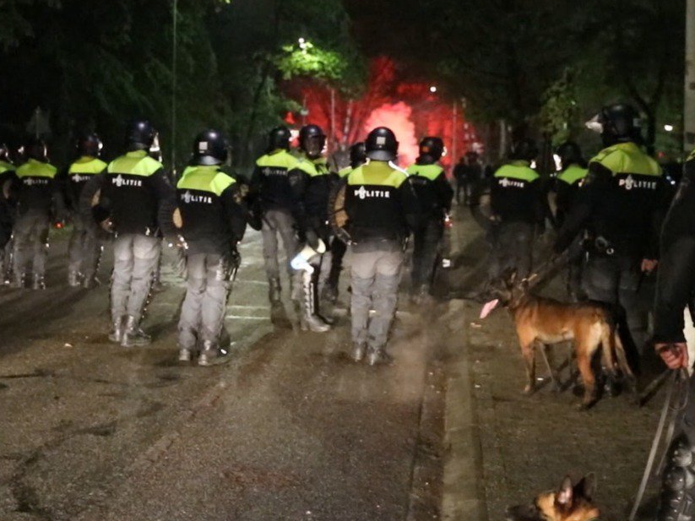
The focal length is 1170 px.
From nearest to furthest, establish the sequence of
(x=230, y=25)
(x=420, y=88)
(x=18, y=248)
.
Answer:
(x=18, y=248), (x=230, y=25), (x=420, y=88)

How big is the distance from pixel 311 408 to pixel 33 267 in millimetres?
7774

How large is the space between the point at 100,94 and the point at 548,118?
41.1ft

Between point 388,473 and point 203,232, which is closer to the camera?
point 388,473

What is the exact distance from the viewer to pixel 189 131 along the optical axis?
3548 centimetres

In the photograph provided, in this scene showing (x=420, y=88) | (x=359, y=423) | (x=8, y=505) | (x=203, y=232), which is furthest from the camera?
(x=420, y=88)

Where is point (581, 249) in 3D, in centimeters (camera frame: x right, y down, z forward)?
(209, -10, 1084)

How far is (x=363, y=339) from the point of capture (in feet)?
35.2

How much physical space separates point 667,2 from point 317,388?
19.4 meters

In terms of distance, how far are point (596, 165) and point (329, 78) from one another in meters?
43.9

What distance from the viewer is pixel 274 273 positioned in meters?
13.4

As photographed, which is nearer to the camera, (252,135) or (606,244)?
(606,244)

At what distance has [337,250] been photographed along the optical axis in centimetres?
1386

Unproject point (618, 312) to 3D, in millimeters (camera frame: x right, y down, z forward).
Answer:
(1898, 365, 8557)

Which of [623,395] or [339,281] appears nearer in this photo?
[623,395]

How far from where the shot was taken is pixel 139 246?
10.9 m

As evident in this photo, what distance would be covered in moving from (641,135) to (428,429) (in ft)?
10.9

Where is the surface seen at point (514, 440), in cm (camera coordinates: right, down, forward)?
(104, 113, 761)

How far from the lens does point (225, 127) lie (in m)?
41.2

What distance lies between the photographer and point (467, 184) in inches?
1448

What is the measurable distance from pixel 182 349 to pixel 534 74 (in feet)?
73.2

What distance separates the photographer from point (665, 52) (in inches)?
1057

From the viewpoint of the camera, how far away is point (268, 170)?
41.8 ft
